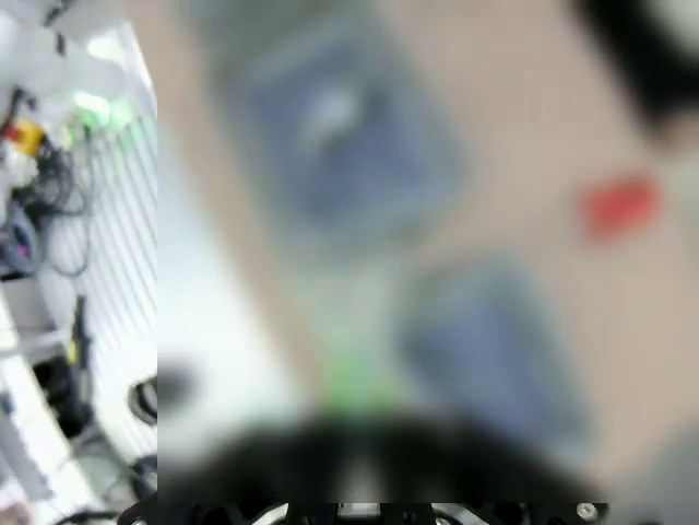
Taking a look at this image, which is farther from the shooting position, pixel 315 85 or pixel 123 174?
pixel 123 174

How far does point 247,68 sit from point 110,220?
42.2 centimetres

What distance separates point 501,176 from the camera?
458mm

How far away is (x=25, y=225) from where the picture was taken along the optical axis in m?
0.663

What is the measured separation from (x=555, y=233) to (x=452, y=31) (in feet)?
0.967

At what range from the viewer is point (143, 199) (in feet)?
2.170

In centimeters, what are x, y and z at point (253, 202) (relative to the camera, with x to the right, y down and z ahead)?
(-12.0, -8.8, 49.4)

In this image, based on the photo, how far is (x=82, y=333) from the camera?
2.275ft

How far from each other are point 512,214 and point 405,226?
0.135 metres

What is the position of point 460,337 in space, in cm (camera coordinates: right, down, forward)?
(13.6, 7.9, 47.1)

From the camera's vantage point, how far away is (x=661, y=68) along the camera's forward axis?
0.410m

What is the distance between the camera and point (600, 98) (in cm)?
43.1

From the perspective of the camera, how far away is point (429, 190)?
45.7 cm

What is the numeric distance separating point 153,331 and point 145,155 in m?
0.327

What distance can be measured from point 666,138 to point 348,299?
51.4cm

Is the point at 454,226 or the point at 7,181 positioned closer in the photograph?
the point at 454,226

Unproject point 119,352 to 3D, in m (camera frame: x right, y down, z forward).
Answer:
(-0.452, 0.158, 0.693)

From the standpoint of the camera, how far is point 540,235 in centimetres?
45.8

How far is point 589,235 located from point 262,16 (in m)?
0.523

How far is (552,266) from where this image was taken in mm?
459
